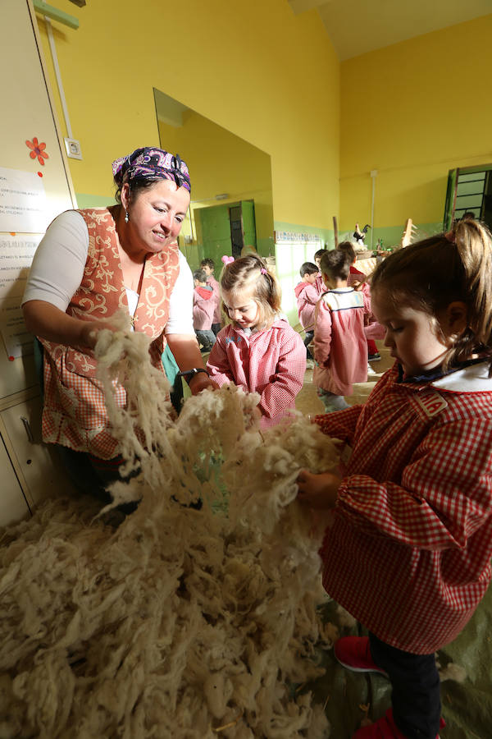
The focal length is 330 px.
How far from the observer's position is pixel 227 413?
2.91 feet

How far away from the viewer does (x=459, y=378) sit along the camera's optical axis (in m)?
0.64

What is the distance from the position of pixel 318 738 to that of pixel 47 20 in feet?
8.11

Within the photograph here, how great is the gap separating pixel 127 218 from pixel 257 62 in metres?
3.23

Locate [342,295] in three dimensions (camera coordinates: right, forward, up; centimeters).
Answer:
(63, 218, 49)

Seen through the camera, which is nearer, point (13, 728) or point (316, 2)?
point (13, 728)

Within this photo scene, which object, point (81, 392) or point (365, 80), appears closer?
point (81, 392)

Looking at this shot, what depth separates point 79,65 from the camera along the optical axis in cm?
144

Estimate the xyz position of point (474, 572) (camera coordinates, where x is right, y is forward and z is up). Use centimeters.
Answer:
(44, 64, -39)

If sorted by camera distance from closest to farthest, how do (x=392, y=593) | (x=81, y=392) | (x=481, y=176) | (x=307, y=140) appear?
(x=392, y=593) < (x=81, y=392) < (x=307, y=140) < (x=481, y=176)

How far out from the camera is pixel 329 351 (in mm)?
2166

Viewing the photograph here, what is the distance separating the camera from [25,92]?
1119mm

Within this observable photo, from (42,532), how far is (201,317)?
1.95 m

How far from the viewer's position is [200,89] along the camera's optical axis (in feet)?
7.57

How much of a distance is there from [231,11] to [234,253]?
6.03ft

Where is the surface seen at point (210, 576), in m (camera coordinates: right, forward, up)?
(-0.11, 1.06, -0.66)

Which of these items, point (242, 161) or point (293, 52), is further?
point (293, 52)

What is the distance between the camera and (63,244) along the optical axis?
949mm

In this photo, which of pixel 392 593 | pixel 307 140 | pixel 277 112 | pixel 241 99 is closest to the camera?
pixel 392 593

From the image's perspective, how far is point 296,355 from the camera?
4.81 feet

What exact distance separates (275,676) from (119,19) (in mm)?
2694

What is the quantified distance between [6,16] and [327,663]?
7.28ft

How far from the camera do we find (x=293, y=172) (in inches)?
167
